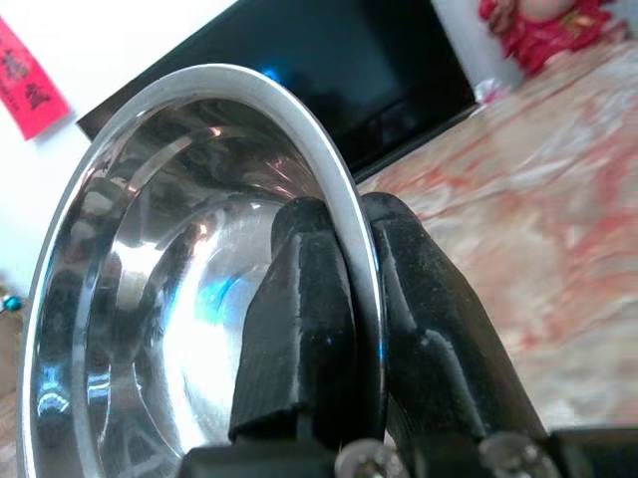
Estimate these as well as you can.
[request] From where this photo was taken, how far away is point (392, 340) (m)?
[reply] 0.06 m.
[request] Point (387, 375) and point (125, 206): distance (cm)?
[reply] 12 cm.
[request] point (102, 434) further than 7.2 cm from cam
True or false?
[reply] True.
